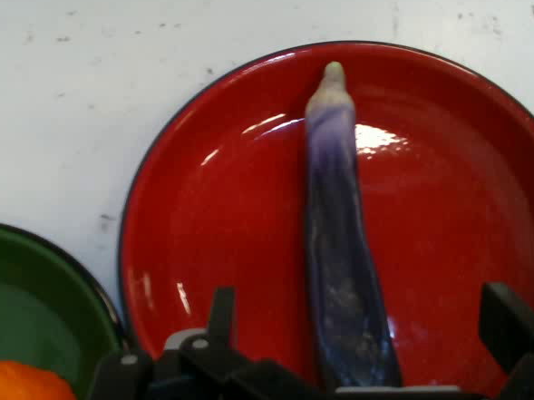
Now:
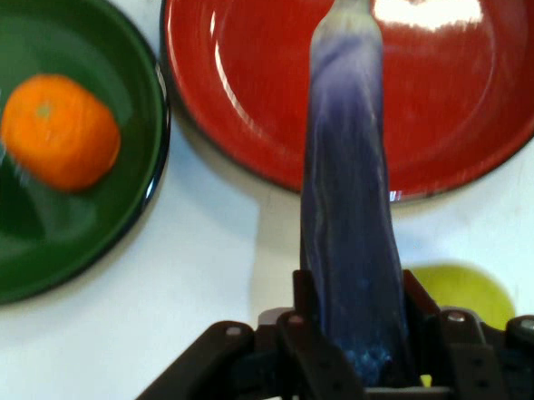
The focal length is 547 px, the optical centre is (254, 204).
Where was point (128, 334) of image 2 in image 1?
out of view
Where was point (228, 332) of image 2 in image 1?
on the gripper
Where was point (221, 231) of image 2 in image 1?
out of view
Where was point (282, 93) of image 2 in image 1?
[270, 321]
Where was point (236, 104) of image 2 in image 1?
hidden
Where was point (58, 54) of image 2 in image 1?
[1, 312]
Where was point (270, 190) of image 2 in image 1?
out of view
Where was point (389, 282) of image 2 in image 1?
moved
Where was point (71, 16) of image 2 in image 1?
[13, 268]
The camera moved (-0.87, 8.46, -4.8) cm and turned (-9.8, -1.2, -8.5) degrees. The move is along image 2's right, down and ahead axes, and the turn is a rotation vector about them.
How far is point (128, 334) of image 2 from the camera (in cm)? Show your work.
Same point in image 1: out of view, so can't triangulate
Depth ~ 32.4 cm
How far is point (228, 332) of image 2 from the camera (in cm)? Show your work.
Same point in image 1: it moves with the camera, so can't triangulate
Depth ~ 13.4 cm
